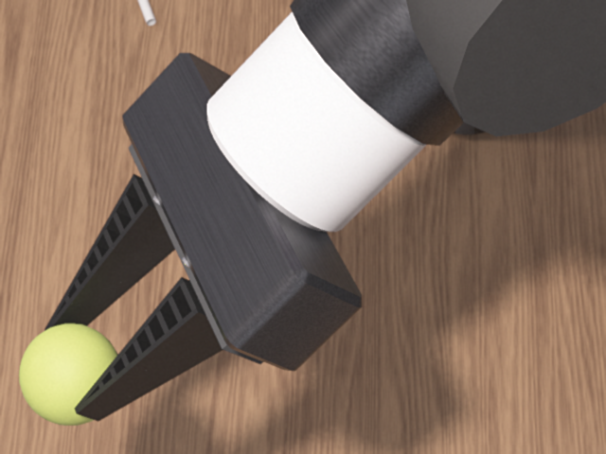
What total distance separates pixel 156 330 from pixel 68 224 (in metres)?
0.37

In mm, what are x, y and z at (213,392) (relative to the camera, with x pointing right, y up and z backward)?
(-48, -90, -928)

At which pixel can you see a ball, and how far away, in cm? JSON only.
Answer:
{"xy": [63, 371], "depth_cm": 65.0}

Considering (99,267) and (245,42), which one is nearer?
(99,267)

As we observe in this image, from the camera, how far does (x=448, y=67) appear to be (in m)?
0.56

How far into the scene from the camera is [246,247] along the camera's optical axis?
60.0 centimetres

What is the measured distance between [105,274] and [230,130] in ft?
0.32

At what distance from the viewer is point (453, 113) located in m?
0.59

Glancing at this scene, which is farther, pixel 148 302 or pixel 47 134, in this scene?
pixel 47 134

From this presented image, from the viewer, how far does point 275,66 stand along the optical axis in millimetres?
598

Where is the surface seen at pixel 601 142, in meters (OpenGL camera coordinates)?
(0.175, 0.050, -1.004)

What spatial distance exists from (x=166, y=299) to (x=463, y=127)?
0.41 meters

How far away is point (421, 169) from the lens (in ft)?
3.28

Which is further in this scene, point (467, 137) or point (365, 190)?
point (467, 137)

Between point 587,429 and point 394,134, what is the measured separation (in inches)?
14.21

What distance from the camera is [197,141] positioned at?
0.64m

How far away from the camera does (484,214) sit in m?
0.98

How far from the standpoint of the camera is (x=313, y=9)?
1.935ft
